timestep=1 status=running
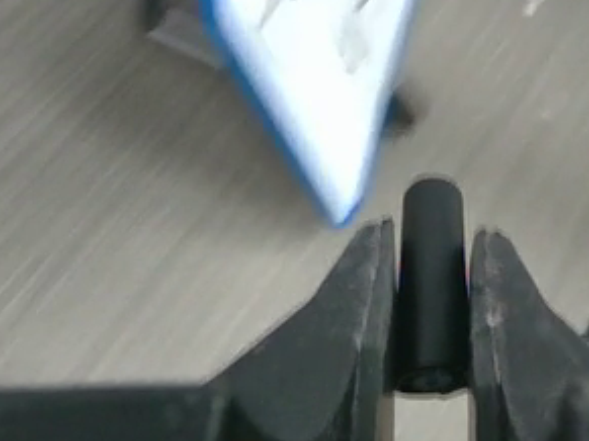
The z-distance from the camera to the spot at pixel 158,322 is 46.3 cm.
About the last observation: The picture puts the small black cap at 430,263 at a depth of 13.3 cm.
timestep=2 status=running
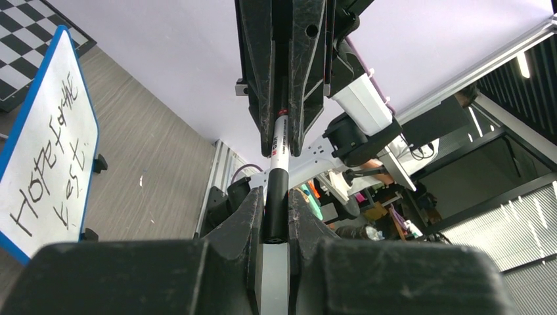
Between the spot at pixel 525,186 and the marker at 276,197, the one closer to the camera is the marker at 276,197.
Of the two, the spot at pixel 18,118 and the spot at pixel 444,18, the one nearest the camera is the spot at pixel 18,118.
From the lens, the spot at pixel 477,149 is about 442.4 cm away.
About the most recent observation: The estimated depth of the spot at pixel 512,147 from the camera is 431.0 cm.
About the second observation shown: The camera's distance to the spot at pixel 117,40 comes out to 71.0 cm.
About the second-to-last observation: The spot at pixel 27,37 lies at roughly 47.5 cm from the camera.
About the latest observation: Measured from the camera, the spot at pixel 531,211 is 380.9 cm away.
